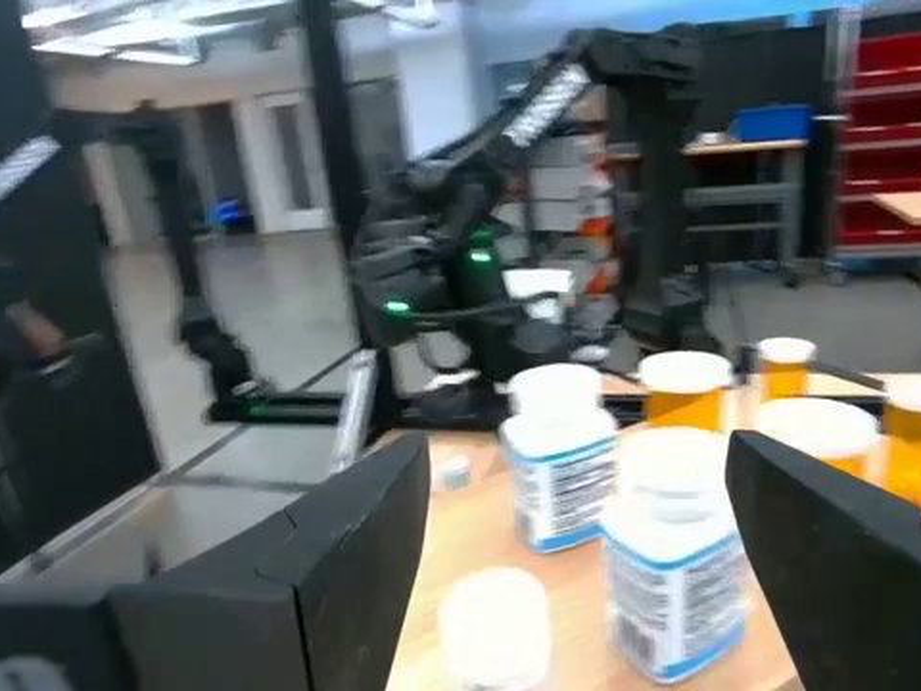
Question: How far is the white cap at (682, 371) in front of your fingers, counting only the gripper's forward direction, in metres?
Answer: 0.210 m

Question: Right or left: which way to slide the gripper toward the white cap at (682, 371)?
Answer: Right

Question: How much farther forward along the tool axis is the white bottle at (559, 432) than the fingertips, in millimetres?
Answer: 154 mm

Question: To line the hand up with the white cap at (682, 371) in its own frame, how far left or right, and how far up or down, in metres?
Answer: Right by 0.078 m; down by 0.072 m

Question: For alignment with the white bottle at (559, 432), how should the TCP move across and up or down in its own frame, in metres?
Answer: Right by 0.009 m; down by 0.079 m

